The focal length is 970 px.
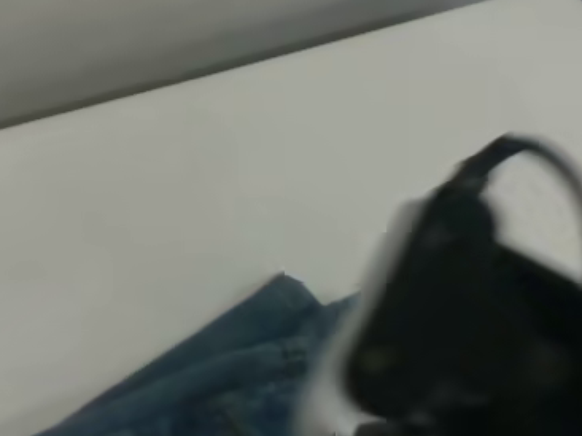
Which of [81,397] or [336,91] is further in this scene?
[336,91]

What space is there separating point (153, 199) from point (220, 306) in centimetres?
7.0

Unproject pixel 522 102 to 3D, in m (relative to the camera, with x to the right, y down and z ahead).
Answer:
(0.153, -0.076, 0.649)

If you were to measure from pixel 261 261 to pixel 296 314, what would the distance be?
0.035m

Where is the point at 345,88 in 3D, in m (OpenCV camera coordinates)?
(0.034, -0.079, 0.602)

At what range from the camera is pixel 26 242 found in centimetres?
46.6

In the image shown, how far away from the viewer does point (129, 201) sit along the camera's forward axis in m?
0.500

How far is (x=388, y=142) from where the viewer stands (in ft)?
1.922

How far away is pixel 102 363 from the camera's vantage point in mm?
441

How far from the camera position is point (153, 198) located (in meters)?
0.506

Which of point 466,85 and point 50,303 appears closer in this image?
point 50,303

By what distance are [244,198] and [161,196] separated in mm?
45

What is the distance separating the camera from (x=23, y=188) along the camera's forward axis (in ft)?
1.587

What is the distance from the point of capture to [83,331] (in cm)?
44.8

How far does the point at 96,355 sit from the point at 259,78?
0.215 m

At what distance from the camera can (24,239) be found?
1.533ft

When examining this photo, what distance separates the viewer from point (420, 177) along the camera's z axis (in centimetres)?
57.8

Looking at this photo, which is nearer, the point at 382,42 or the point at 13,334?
the point at 13,334

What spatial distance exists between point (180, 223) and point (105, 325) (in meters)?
0.073

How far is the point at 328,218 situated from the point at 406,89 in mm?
128

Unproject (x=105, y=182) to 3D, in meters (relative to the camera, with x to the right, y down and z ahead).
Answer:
(-0.095, -0.018, 0.502)
